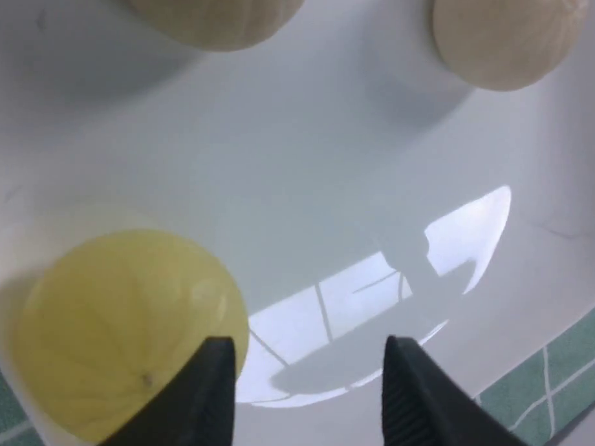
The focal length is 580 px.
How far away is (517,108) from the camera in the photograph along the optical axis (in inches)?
9.32

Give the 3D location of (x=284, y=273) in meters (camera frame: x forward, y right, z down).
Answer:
(0.193, -0.004, 0.017)

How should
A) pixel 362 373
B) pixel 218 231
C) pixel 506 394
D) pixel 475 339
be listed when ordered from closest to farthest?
pixel 218 231 → pixel 362 373 → pixel 475 339 → pixel 506 394

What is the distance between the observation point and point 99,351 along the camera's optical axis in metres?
0.13

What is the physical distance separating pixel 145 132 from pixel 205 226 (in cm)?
3.3

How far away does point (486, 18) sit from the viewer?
0.593 feet

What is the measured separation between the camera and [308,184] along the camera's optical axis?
19.1 cm

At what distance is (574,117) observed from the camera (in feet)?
0.80

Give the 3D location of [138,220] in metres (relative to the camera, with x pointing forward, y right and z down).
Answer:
(0.163, -0.045, -0.001)

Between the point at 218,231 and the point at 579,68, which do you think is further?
the point at 579,68

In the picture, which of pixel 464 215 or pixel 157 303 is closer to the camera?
pixel 157 303

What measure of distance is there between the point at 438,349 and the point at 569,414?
123 mm

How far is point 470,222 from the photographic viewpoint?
0.23 m

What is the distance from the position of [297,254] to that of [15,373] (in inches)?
3.56

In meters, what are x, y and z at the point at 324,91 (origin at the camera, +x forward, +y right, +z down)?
(0.187, 0.009, -0.042)

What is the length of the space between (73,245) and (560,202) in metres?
0.20

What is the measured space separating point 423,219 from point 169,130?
105mm

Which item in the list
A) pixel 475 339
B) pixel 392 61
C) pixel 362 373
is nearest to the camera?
pixel 392 61

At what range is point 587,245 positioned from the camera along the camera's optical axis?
25.7 cm

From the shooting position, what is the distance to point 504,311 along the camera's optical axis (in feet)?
0.81

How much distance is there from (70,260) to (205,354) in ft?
0.18

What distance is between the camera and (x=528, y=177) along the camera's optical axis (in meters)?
0.25

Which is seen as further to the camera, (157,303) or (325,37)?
(325,37)
